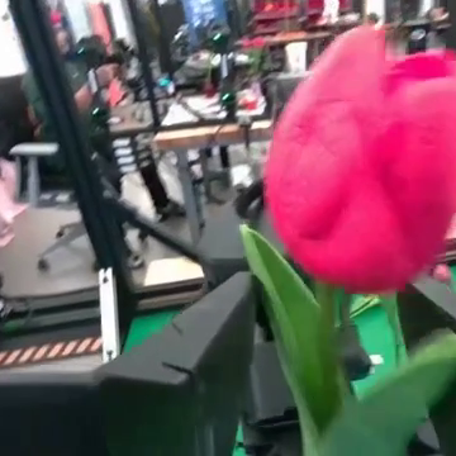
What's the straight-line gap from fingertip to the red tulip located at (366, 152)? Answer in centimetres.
roughly 4.9 centimetres
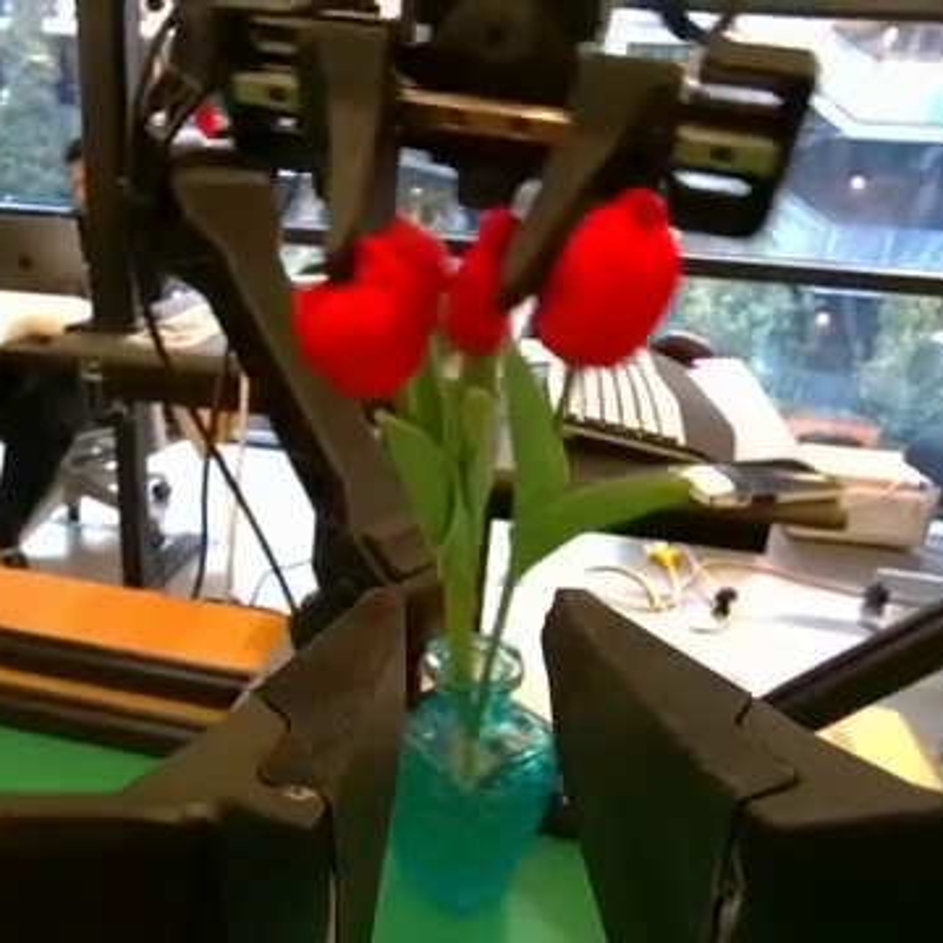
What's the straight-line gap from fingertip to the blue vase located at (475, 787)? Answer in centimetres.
roughly 30.0 centimetres
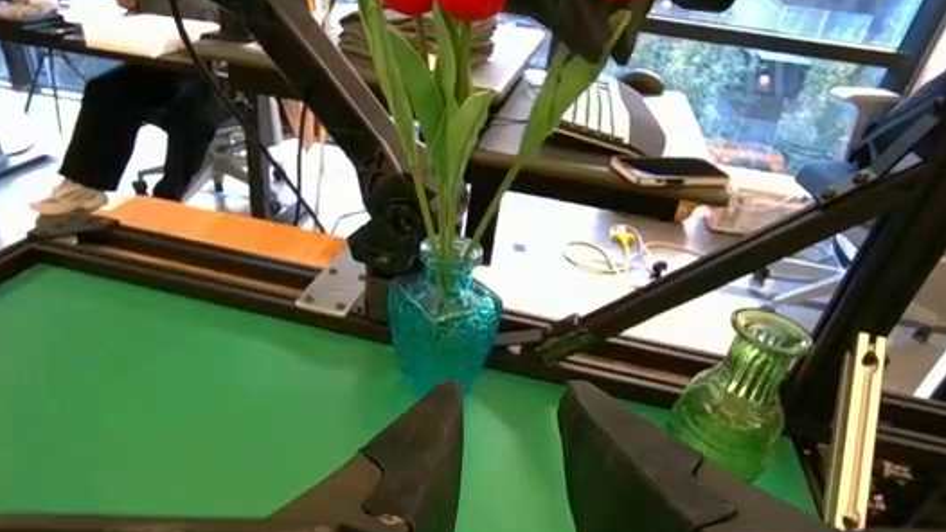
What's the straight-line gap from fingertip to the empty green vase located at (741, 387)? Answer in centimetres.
roughly 33.8 centimetres
